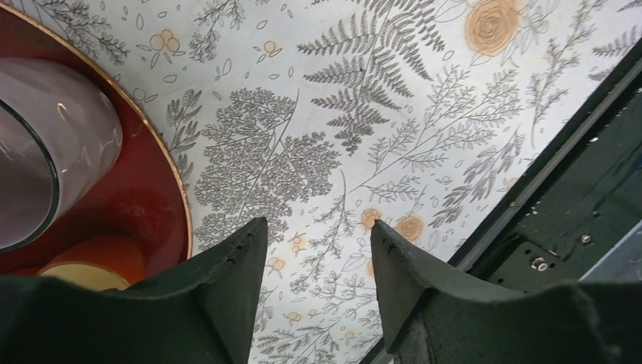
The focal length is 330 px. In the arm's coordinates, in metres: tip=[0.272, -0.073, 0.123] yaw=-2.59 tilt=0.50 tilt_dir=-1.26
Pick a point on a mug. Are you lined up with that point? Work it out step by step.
Mug: pixel (56, 144)
Spot straight below the gripper: (300, 153)
Gap right in the image ~ -0.118 m
Gap up in the image ~ 0.035 m
Image right, in the arm's axes = (cos(yaw), sin(yaw)) = (cos(-2.59), sin(-2.59)) = (-0.852, -0.524)
Image up, in the arm's axes = (-sin(yaw), cos(yaw)) = (0.524, -0.852)
Move = gap right * image right + gap up * image up = -0.118 * (-0.852, -0.524) + 0.035 * (0.524, -0.852) = (0.119, 0.032) m
New position = tip + move = (0.272, -0.073) + (0.119, 0.032) = (0.391, -0.041) m
Length of the move = sqrt(0.119**2 + 0.032**2) = 0.123 m
Lined up (within 0.02 m)? 0.123 >= 0.02, so no
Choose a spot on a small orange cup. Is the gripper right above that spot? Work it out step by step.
Small orange cup: pixel (91, 265)
Spot straight below the gripper: (300, 153)
Gap right in the image ~ -0.139 m
Gap up in the image ~ -0.051 m
Image right, in the arm's axes = (cos(yaw), sin(yaw)) = (cos(-2.59), sin(-2.59)) = (-0.852, -0.524)
Image up, in the arm's axes = (-sin(yaw), cos(yaw)) = (0.524, -0.852)
Move = gap right * image right + gap up * image up = -0.139 * (-0.852, -0.524) + (-0.051) * (0.524, -0.852) = (0.092, 0.116) m
New position = tip + move = (0.272, -0.073) + (0.092, 0.116) = (0.364, 0.043) m
Length of the move = sqrt(0.092**2 + 0.116**2) = 0.148 m
Lined up (within 0.02 m)? 0.148 >= 0.02, so no
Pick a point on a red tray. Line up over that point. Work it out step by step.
Red tray: pixel (163, 205)
Spot straight below the gripper: (300, 153)
Gap right in the image ~ -0.109 m
Gap up in the image ~ -0.038 m
Image right, in the arm's axes = (cos(yaw), sin(yaw)) = (cos(-2.59), sin(-2.59)) = (-0.852, -0.524)
Image up, in the arm's axes = (-sin(yaw), cos(yaw)) = (0.524, -0.852)
Move = gap right * image right + gap up * image up = -0.109 * (-0.852, -0.524) + (-0.038) * (0.524, -0.852) = (0.073, 0.089) m
New position = tip + move = (0.272, -0.073) + (0.073, 0.089) = (0.345, 0.016) m
Length of the move = sqrt(0.073**2 + 0.089**2) = 0.115 m
Lined up before moving (within 0.02 m)? 0.115 >= 0.02, so no
